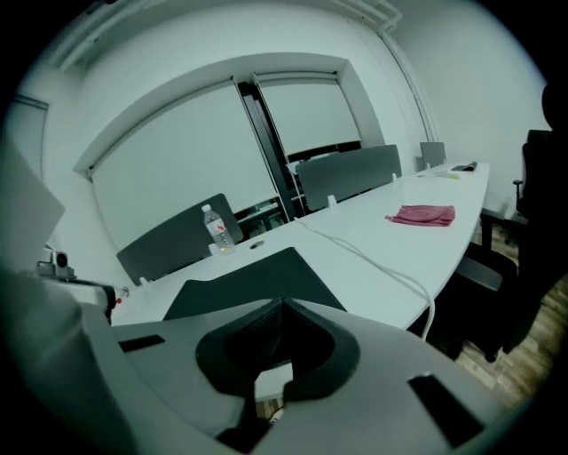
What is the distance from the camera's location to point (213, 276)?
41.6cm

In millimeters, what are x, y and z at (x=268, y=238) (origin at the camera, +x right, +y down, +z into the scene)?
(-62, 36, 574)

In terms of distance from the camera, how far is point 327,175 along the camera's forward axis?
63.8cm

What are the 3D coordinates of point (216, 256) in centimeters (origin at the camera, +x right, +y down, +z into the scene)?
(-31.5, 12.4, 59.2)

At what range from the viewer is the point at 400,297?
150 mm

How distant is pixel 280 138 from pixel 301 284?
893mm

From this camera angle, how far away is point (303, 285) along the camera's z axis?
254mm

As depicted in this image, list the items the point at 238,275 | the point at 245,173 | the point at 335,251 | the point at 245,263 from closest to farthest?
the point at 335,251 → the point at 238,275 → the point at 245,263 → the point at 245,173

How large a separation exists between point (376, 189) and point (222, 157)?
92.9 cm

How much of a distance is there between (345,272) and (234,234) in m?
0.51

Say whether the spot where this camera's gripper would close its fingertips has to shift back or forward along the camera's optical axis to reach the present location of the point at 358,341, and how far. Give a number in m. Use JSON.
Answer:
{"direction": "back", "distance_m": 0.060}

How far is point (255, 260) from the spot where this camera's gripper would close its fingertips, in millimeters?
334

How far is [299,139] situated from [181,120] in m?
0.77

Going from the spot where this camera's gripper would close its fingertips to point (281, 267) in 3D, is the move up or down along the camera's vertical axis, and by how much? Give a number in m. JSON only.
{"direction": "down", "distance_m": 0.043}

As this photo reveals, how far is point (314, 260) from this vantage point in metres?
0.32

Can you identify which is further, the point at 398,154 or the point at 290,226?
the point at 398,154

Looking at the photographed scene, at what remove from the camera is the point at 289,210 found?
2.870 feet

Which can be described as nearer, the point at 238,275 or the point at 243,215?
the point at 238,275

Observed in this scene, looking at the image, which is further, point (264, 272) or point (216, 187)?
point (216, 187)

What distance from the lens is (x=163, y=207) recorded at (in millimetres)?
653

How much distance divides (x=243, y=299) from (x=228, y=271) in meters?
0.17

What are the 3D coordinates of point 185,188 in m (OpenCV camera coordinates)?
(-0.566, -0.242, 0.668)

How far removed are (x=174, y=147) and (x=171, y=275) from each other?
2.384ft

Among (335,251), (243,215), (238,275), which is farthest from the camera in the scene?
(243,215)

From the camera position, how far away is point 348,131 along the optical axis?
2.907ft

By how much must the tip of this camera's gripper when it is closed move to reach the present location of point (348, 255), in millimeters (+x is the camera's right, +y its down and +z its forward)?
(158, 5, 183)

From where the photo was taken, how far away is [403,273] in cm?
18.3
